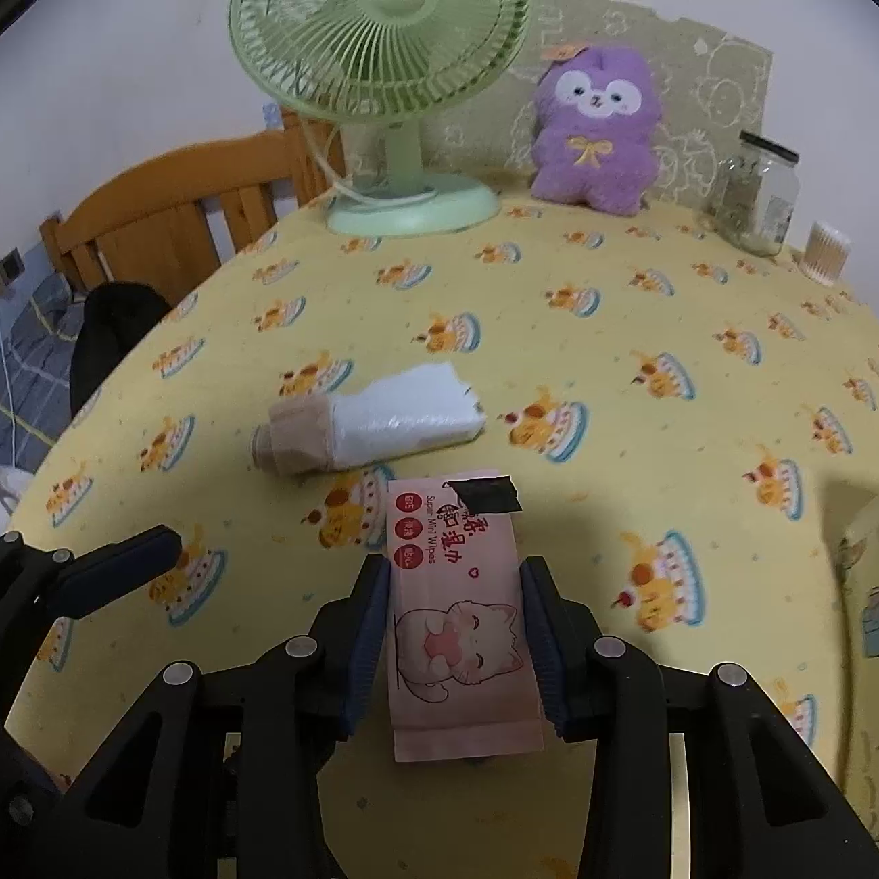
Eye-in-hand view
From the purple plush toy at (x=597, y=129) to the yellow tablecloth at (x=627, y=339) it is 278 mm.
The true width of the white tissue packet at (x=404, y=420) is 30 mm.
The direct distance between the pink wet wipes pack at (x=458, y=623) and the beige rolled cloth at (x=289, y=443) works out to 91 mm.
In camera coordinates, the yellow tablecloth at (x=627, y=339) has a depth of 217 mm.
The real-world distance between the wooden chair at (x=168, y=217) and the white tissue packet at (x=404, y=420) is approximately 777 mm.
